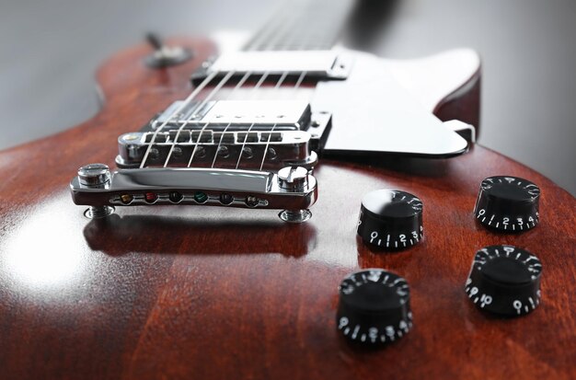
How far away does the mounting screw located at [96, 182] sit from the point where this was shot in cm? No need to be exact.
45
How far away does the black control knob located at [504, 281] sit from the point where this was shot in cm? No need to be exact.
38
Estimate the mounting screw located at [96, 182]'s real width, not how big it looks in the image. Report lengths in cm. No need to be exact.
1
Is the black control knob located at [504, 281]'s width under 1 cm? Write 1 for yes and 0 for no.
0
